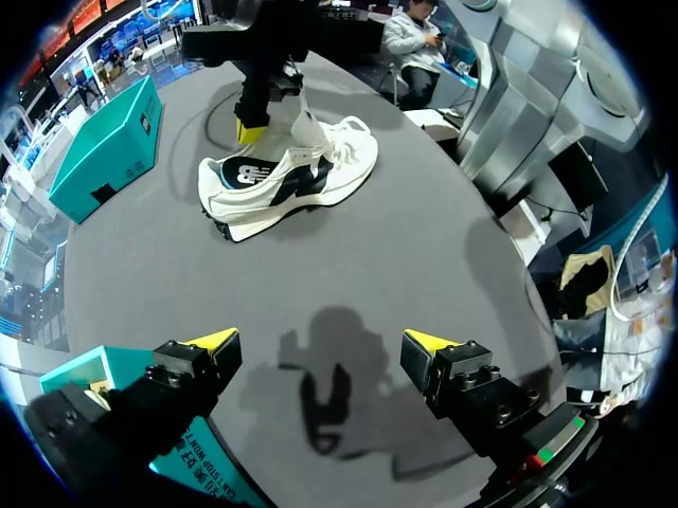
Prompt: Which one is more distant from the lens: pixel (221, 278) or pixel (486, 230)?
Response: pixel (486, 230)

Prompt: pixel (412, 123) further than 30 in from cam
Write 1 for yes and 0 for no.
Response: 0

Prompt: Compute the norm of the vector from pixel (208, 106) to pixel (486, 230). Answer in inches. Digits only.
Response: 29.1

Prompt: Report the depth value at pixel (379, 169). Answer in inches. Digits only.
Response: 15.1

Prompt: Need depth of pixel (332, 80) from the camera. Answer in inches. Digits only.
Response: 20.4

